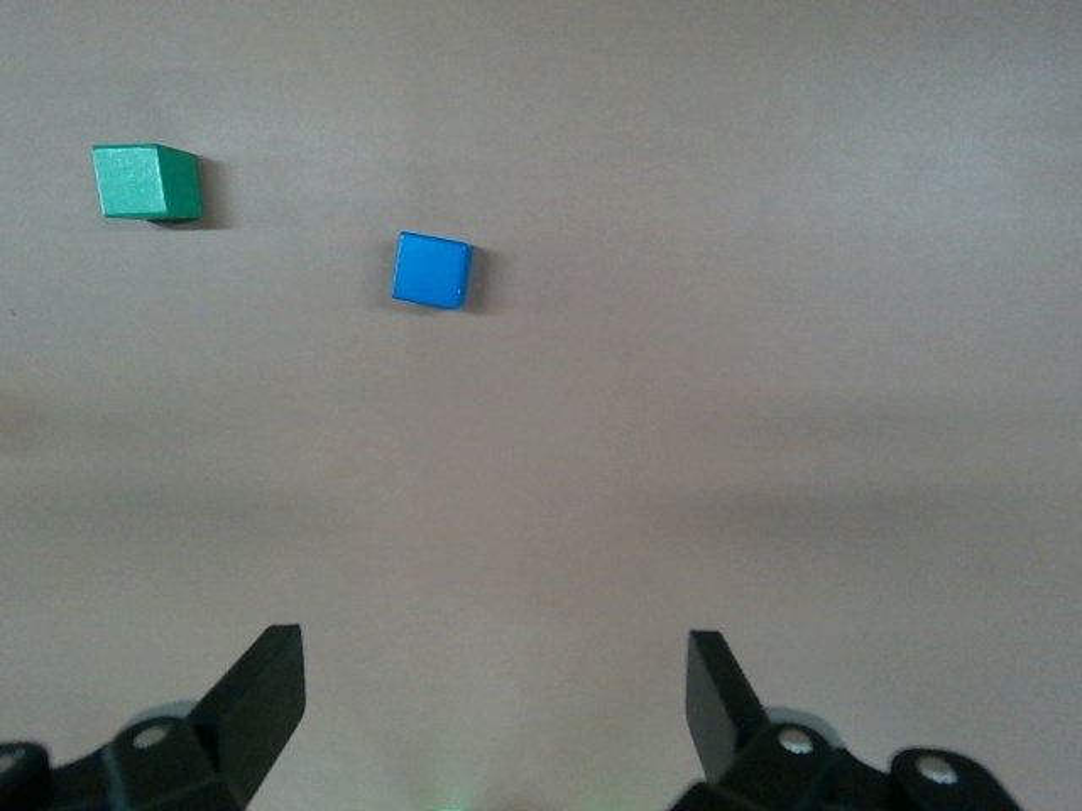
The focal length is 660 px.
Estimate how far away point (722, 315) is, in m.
0.526
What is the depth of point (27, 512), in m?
0.573
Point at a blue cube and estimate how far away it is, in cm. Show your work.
Position in the image: (431, 272)
Edge pixels: (395, 264), (470, 278)
Span in the image = √((470 - 395)² + (278 - 264)²) = 76 px
Actual span ≈ 5.5 cm
Depth = focal length × actual span / span in the image = 660 × 5.5 / 76 = 47.8 cm
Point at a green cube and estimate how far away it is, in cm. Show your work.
Position in the image: (146, 185)
Edge pixels: (147, 144), (147, 220)
Span in the image = 220 - 144 = 76 px
Actual span ≈ 5.2 cm
Depth = focal length × actual span / span in the image = 660 × 5.2 / 76 = 45.2 cm
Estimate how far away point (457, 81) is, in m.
0.491
